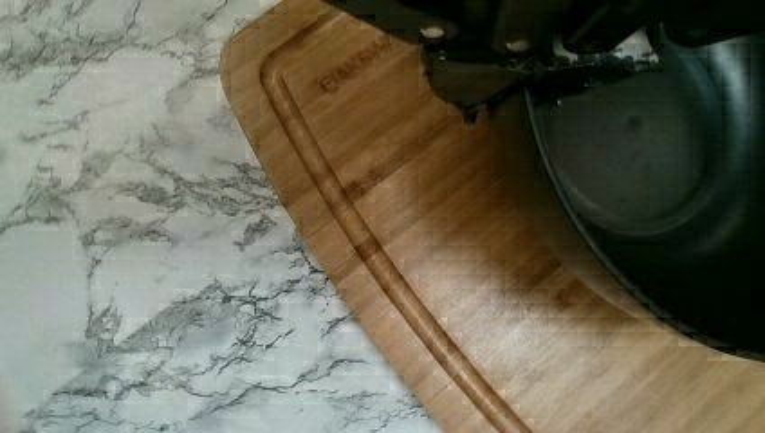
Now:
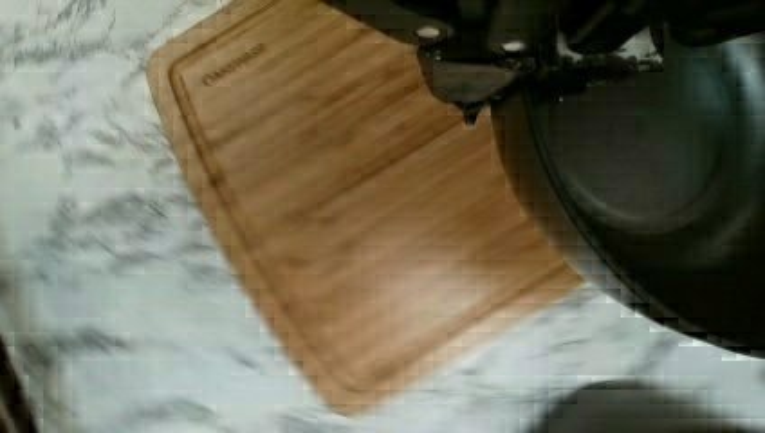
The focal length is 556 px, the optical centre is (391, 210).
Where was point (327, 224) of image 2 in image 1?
[561, 304]
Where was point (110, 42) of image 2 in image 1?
[144, 38]
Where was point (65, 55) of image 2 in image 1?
[67, 64]
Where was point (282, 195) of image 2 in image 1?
[481, 264]
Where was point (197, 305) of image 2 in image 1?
out of view
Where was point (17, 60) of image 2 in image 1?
out of view
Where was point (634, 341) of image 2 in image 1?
out of view
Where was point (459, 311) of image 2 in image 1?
out of view
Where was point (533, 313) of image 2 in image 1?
out of view
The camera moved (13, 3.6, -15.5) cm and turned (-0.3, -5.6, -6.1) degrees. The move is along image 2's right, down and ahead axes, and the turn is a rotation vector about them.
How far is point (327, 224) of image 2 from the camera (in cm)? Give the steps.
Match in image 1: (561, 304)
Lens distortion: small
Corrected for the turn = (561, 304) rotated by (0.3, 5.6, 6.1) degrees = (611, 325)
Disparity in x = 611 - 327 = 284 px
Pixels from centre = 611 - 391 = 220 px
Depth = (focal length · move right - pixels from centre · move ahead) / disparity = (556 · 13 - 220 · (-15.5)) / 284 = (7228 - (-3410)) / 284 = 10638 / 284 = 37.5 cm
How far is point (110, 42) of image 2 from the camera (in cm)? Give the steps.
Match in image 1: (144, 38)
Lens distortion: small
Corrected for the turn = (144, 38) rotated by (0.3, 5.6, 6.1) degrees = (225, 19)
Disparity in x = 225 - 110 = 115 px
Pixels from centre = 225 - 391 = -166 px
Depth = (focal length · move right - pixels from centre · move ahead) / disparity = (556 · 13 - (-166) · (-15.5)) / 115 = (7228 - 2573) / 115 = 4655 / 115 = 40.5 cm
